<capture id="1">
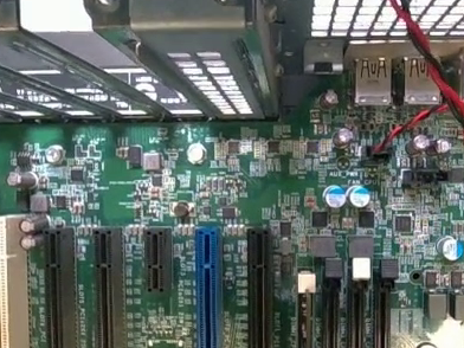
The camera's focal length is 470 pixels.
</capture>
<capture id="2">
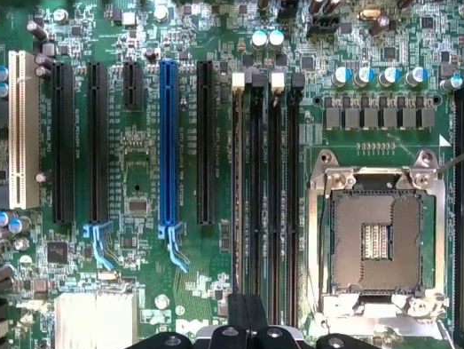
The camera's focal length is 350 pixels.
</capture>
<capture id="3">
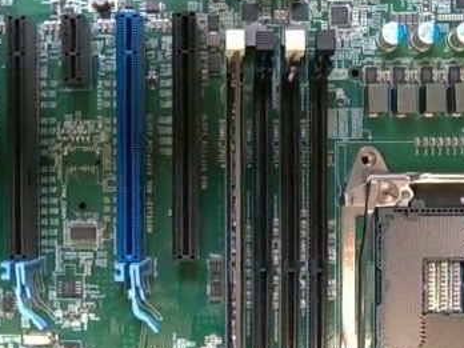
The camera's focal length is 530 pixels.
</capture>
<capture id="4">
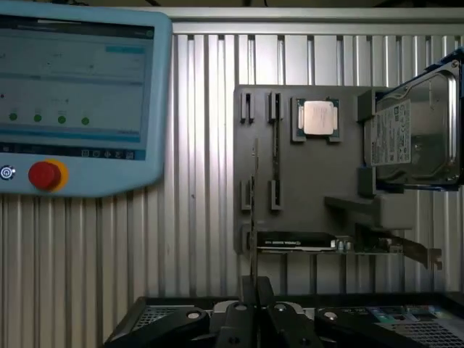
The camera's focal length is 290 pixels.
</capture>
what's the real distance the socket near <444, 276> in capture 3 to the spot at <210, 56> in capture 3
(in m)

Around 0.120 m

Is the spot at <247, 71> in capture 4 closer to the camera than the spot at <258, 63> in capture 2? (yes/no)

No

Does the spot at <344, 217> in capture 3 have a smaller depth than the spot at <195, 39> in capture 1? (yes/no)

No

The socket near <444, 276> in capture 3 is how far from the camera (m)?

Around 0.197 m

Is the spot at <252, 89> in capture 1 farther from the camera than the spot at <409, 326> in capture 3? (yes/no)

No

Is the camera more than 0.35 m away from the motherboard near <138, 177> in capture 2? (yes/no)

No

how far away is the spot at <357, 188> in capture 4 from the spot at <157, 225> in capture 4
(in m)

Around 0.264 m

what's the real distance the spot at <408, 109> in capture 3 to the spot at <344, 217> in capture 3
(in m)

Around 0.046 m

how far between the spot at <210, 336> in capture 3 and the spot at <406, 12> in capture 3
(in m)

Around 0.142 m

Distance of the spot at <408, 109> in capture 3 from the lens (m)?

Around 0.195 m

